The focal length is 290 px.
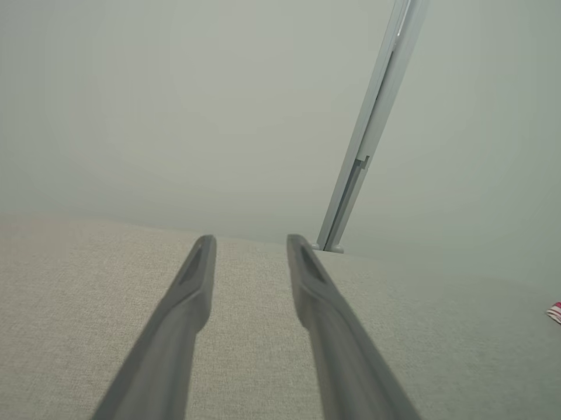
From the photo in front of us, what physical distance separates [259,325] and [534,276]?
3.643ft

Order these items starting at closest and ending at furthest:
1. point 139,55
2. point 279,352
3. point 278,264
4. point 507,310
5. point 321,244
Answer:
point 279,352 → point 278,264 → point 507,310 → point 139,55 → point 321,244

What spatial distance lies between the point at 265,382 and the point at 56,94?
2.193ft

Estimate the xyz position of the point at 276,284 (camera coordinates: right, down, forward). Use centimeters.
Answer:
(-0.5, 9.2, 35.1)

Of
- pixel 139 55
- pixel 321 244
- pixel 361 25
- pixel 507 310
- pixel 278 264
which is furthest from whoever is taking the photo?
pixel 321 244

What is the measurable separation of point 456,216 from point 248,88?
66.6 centimetres

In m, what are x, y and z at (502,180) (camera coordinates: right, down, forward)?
(0.603, -0.080, 0.819)

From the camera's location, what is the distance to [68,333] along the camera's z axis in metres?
0.215

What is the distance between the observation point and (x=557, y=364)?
1.118ft

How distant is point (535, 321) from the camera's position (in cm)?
43.2

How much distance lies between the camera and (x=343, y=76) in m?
0.657

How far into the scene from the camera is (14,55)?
50.7 cm

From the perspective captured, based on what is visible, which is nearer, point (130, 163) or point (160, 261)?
point (160, 261)

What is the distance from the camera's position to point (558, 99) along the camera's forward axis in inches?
29.60

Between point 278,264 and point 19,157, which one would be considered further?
point 19,157

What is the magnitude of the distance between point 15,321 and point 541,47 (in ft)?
3.512

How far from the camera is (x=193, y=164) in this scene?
0.661 metres

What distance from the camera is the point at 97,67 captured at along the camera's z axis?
21.62 inches

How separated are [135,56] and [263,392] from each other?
0.630 meters

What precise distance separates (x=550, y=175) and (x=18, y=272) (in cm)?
117.4

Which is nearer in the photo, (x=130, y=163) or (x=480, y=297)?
(x=480, y=297)

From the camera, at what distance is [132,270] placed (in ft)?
1.019

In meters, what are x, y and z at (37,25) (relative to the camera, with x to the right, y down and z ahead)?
(-0.456, -0.350, 0.500)
